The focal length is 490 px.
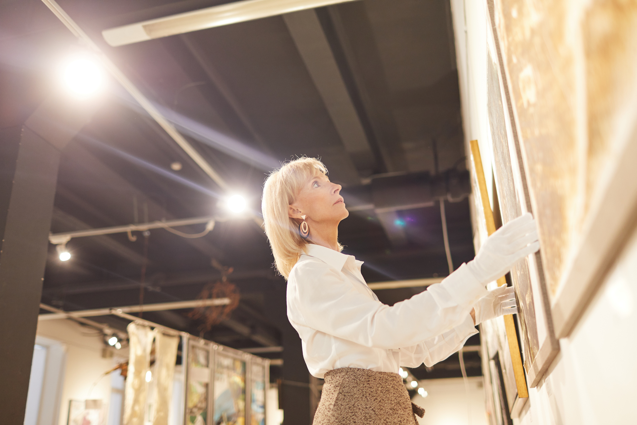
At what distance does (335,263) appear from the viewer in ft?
5.08

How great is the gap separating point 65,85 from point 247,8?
1200 mm

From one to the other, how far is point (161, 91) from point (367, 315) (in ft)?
10.7

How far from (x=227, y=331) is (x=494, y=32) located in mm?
12641

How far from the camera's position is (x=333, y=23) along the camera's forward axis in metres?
3.22

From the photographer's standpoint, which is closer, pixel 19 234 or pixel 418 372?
pixel 19 234

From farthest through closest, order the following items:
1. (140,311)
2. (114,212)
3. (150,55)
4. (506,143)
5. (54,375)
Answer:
(54,375), (140,311), (114,212), (150,55), (506,143)

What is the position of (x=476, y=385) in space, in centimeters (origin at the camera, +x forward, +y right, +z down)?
(1794, 583, 640)

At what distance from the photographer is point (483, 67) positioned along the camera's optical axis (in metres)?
1.75

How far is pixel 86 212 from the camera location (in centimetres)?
609

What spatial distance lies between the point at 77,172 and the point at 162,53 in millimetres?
2358

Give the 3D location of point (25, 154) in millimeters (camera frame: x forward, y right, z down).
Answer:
(2824, -1706, -337)

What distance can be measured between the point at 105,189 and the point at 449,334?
4.95 m

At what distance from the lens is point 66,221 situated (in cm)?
617

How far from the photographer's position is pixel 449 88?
4.02 meters

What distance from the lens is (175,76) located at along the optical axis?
12.3ft

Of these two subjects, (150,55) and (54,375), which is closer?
(150,55)

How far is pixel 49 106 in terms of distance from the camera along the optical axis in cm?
292

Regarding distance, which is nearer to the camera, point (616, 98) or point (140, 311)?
point (616, 98)

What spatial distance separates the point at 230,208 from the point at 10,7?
2473 mm

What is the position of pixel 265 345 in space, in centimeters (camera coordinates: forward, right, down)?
(1470, -161, 401)

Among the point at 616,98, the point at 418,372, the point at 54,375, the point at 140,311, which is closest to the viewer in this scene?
the point at 616,98

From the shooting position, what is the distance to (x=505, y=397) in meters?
2.52
